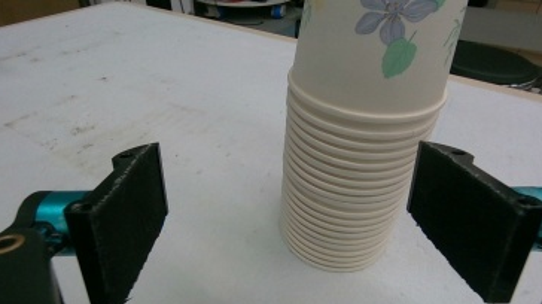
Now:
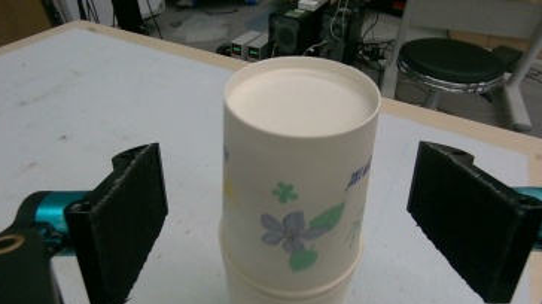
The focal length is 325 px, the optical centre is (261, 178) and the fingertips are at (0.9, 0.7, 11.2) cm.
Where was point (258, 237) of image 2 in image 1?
[351, 28]
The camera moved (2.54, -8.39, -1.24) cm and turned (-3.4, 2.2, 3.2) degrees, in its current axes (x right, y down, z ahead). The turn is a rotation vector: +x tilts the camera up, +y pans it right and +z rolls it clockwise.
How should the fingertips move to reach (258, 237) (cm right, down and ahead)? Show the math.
In image 1: (351, 28)
Lens distortion: small
With the camera's turn undone = (351, 28) rotated by (3.4, -2.2, -3.2) degrees = (331, 1)
Parallax in y = 1 - 237 = -236 px
Pixels from centre = 1 - 178 = -177 px
Depth = (focal length * move down - pixels from centre * move ahead) / parallax = (325 * (-8.39) - (-177) * (-1.24)) / (-236) = (-2726.75 - 219.48) / (-236) = -2946.23 / (-236) = 12.5 cm
Right of the camera = (x - centre x) * depth / focal length = (258 - 261) * 12.5 / 325 = -0.1 cm
Down from the camera = (y - centre y) * depth / focal length = (237 - 178) * 12.5 / 325 = 2.3 cm
From the fingertips = (right, down, depth) - fingertips = (-0.1, 2.3, 12.5) - (0.9, 0.7, 11.2) = (-1.0, 1.6, 1.3) cm
Between the fingers? no
